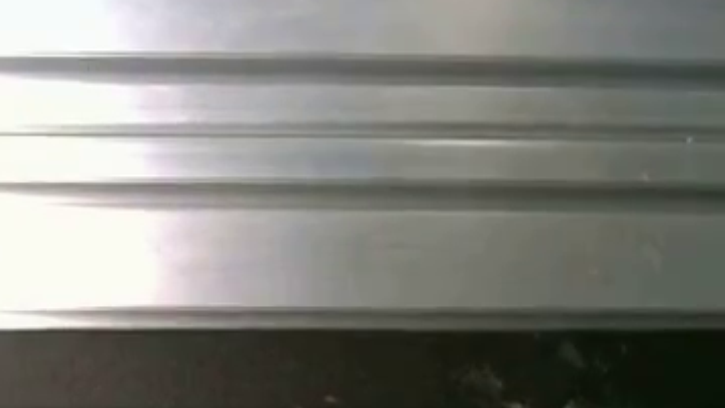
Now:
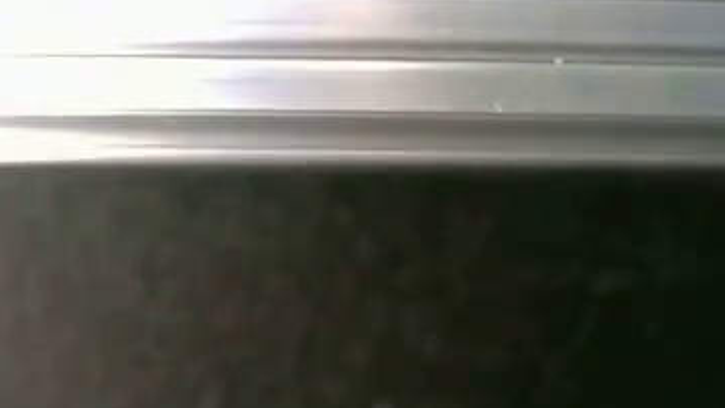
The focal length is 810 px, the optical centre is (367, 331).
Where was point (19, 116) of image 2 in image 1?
[268, 184]
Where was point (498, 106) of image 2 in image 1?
[646, 177]
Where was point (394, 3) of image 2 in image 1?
[564, 95]
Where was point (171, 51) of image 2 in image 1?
[388, 133]
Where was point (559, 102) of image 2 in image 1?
[693, 173]
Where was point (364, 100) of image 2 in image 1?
[541, 172]
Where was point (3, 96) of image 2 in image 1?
[255, 168]
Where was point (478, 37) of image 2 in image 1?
[629, 122]
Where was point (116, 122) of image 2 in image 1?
[345, 189]
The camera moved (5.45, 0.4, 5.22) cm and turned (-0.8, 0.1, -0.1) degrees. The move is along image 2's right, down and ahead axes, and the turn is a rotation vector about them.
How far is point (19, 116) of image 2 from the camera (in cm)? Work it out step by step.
In image 1: (268, 184)
Lens distortion: small
With the camera's turn undone = (268, 184) rotated by (0.8, -0.1, 0.1) degrees = (267, 172)
Parallax in x = 267 - 19 = 248 px
Pixels from centre = 267 - 367 = -100 px
Depth = (focal length * move right - pixels from centre * move ahead) / parallax = (810 * 5.45 - (-100) * 5.22) / 248 = (4414.5 - (-522)) / 248 = 4936.5 / 248 = 19.9 cm
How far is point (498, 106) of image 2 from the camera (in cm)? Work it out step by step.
In image 1: (646, 177)
Lens distortion: small
With the camera's turn undone = (646, 177) rotated by (0.8, -0.1, 0.1) degrees = (645, 166)
Parallax in x = 645 - 498 = 147 px
Pixels from centre = 645 - 367 = 278 px
Depth = (focal length * move right - pixels from centre * move ahead) / parallax = (810 * 5.45 - 278 * 5.22) / 147 = (4414.5 - 1451.16) / 147 = 2963.34 / 147 = 20.2 cm
